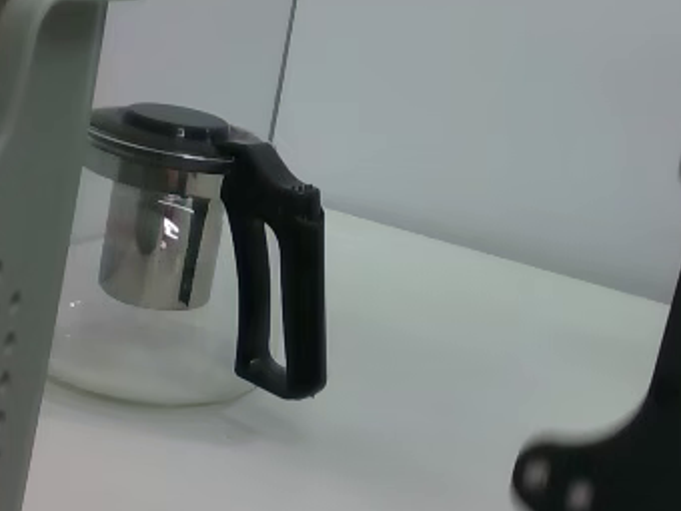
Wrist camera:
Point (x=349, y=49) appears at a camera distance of 93.7 centimeters.
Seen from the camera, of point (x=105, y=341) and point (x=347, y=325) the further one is point (x=347, y=325).
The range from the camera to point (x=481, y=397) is 63.2 centimeters.
